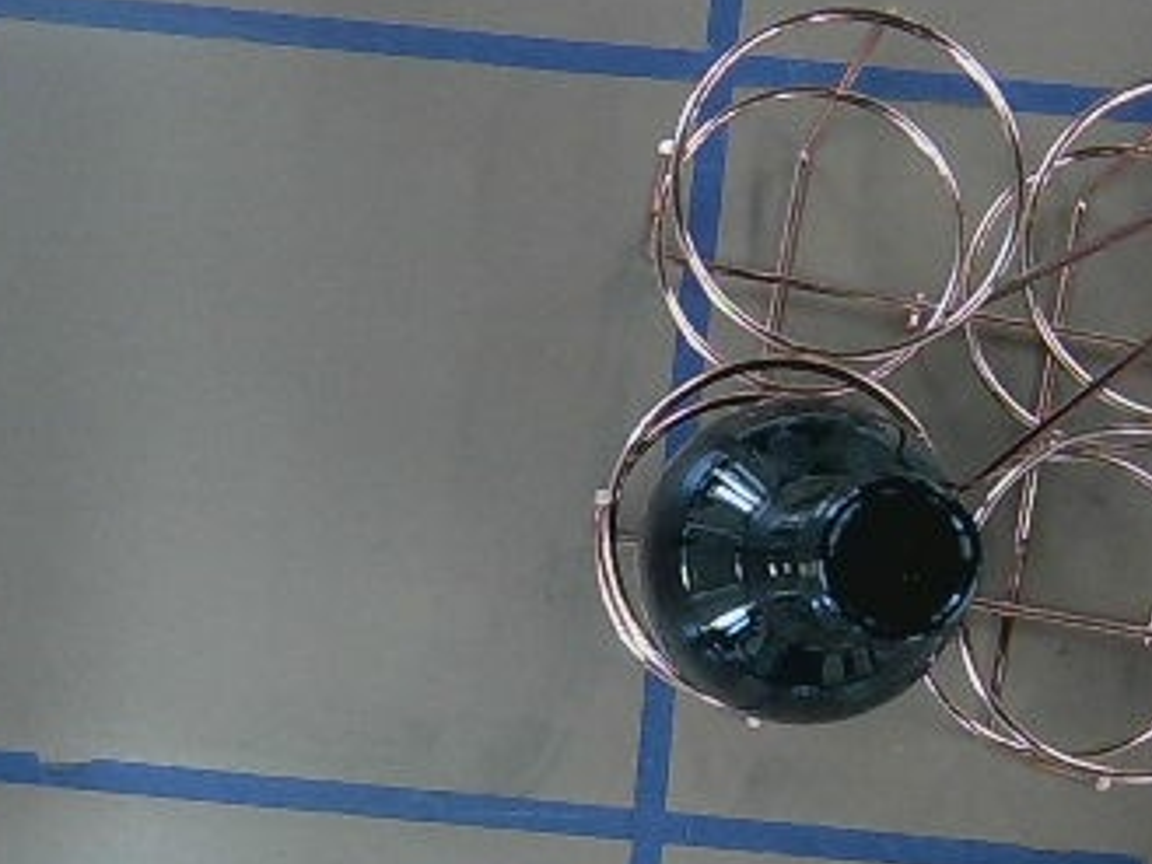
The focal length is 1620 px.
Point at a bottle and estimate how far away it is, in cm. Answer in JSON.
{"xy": [814, 543], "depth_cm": 25.3}
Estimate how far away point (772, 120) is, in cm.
50.8
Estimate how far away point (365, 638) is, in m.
0.503
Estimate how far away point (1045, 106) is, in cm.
50.8
